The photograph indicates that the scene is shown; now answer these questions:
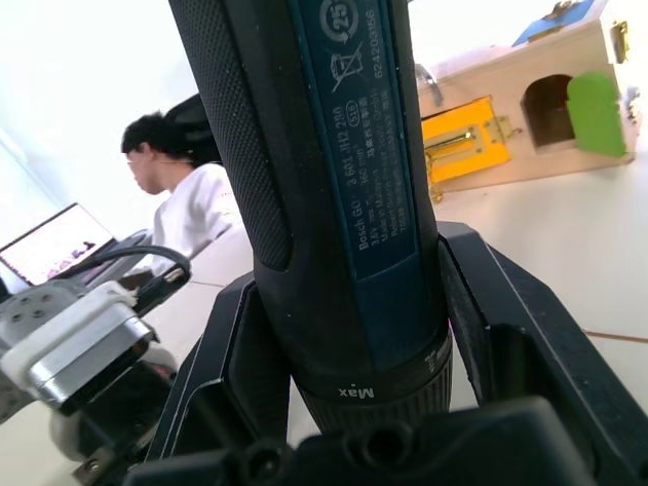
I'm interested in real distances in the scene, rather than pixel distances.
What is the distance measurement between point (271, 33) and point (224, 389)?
51 millimetres

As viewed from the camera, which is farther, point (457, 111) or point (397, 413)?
point (457, 111)

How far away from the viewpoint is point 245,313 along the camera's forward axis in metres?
0.07

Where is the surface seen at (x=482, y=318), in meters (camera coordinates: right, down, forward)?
(0.023, 0.011, 0.059)

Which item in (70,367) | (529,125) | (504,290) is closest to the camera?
(504,290)

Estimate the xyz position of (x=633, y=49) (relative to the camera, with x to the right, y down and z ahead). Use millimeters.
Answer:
(271, -169, 346)

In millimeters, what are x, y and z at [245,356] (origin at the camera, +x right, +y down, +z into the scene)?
(-13, 19, 67)

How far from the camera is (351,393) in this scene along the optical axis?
0.08 meters

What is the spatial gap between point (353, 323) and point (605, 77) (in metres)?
0.36

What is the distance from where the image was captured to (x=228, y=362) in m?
0.06

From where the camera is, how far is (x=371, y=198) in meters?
0.06

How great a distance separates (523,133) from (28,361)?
41.3 centimetres

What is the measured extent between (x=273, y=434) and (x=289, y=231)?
0.04 metres

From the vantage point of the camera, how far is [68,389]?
0.15 metres

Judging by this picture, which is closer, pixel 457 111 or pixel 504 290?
pixel 504 290

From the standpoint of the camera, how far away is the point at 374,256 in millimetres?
66

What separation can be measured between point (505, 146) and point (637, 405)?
395 mm

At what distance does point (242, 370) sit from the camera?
65 mm

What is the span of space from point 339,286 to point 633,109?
1.344 feet

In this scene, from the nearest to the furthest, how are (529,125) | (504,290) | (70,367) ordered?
(504,290) → (70,367) → (529,125)

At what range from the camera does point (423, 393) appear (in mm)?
80

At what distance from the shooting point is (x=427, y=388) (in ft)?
0.26

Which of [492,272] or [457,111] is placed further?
[457,111]
